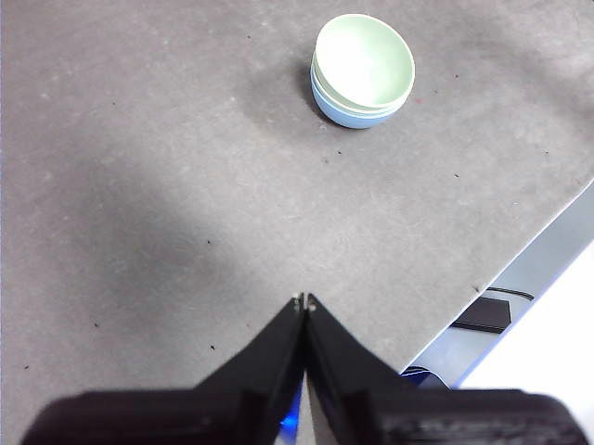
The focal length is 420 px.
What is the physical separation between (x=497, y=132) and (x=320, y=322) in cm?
62.0

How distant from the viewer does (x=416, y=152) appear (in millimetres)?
600

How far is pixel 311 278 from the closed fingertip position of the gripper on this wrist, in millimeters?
370

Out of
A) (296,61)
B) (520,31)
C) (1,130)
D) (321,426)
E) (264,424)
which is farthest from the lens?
(520,31)

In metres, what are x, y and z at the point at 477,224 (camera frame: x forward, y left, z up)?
(0.560, -0.230, -0.002)

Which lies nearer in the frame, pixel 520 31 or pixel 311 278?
pixel 311 278

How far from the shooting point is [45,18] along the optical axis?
2.039ft

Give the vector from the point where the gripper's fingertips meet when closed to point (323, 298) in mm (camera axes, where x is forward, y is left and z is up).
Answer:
(359, -23, -61)

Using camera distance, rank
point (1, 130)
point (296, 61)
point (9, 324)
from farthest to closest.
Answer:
point (296, 61)
point (1, 130)
point (9, 324)

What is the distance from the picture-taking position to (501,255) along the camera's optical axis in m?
0.54

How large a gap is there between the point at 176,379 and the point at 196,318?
6.4 centimetres

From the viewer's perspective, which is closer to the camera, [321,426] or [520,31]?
[321,426]

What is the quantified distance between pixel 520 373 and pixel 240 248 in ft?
1.15

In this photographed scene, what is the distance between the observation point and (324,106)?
1.895 feet

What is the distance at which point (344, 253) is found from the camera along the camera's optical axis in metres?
0.52

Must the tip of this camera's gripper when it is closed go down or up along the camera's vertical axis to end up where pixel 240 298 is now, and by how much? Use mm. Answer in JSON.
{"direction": "down", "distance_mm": 60}

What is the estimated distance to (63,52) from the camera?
0.60 m

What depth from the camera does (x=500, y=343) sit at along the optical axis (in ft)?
1.62

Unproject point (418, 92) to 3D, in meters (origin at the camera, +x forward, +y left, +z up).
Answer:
(0.651, -0.176, 0.202)

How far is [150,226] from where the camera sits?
1.652 ft

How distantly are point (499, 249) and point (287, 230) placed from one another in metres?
0.28

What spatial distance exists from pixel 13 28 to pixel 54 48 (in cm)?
7.5

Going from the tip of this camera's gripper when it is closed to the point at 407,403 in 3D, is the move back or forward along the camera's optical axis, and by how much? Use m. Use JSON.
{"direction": "back", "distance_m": 0.078}

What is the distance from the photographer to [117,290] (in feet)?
1.53

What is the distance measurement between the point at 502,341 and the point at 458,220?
0.16 m

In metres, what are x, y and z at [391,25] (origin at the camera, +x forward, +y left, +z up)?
(0.708, -0.146, 0.331)
